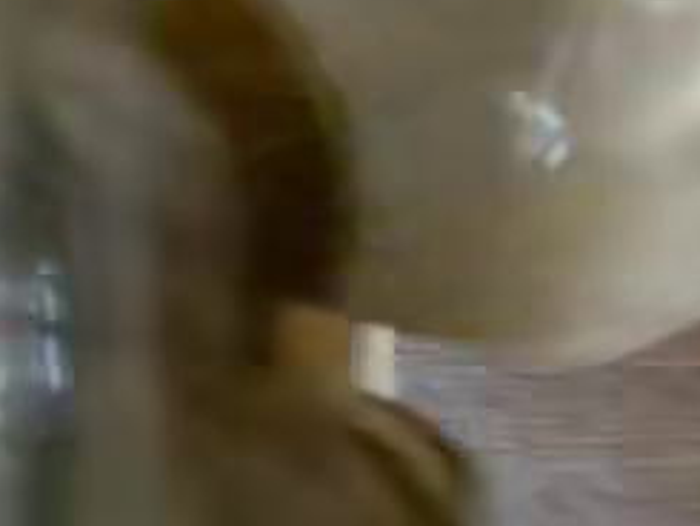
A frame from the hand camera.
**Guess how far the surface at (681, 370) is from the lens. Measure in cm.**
roughly 11.9 centimetres

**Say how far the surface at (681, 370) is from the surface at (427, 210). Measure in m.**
roughly 0.040 metres

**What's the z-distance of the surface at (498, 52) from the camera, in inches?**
roughly 3.9 inches

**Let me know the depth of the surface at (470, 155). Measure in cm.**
roughly 10.0 centimetres

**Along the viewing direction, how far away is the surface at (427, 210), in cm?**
roughly 10.0 centimetres

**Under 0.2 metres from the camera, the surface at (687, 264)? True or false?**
true

